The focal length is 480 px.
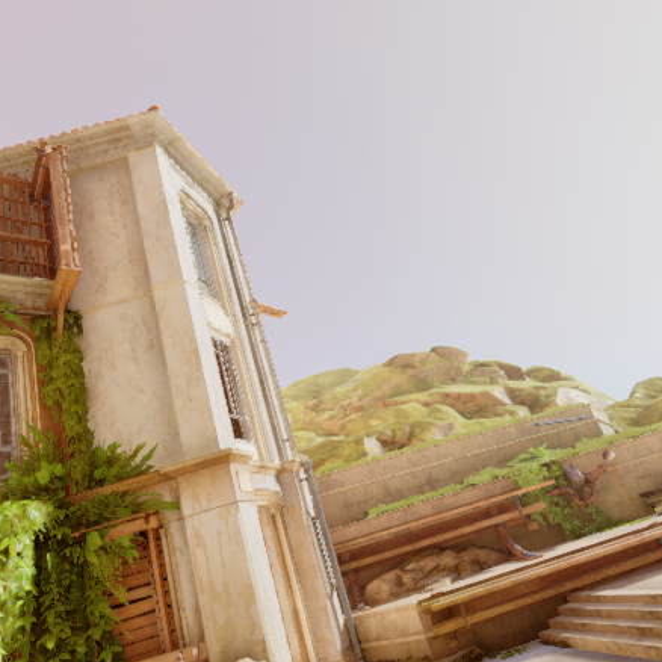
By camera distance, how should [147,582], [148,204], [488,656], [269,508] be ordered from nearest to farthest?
1. [147,582]
2. [488,656]
3. [269,508]
4. [148,204]

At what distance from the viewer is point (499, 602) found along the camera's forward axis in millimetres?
9188

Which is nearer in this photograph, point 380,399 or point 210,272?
point 210,272

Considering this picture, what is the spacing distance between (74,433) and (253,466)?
11.4 ft

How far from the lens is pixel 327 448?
19.4m

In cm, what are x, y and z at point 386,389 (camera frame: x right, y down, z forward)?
(307, 340, 2732)

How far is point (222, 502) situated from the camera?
814 centimetres

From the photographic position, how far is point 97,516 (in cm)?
805

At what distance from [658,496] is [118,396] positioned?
43.6 ft

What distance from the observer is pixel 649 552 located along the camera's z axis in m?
9.66

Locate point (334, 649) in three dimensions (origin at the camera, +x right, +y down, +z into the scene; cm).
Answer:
(7, 648, 927)

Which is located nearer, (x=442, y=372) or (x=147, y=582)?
(x=147, y=582)

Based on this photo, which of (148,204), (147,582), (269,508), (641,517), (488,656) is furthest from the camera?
(641,517)

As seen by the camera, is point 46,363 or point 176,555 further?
point 46,363

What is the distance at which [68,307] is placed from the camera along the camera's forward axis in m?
10.2

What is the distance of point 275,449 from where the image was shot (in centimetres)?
1115

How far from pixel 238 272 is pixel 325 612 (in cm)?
882

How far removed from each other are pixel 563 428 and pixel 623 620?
8.42 metres

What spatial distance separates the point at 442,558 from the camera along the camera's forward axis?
37.8 ft

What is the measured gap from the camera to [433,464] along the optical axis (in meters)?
14.2

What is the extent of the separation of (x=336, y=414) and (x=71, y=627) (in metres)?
19.2

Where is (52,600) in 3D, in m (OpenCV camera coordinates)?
(-4.52, 4.38, 7.28)

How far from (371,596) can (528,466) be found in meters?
5.40
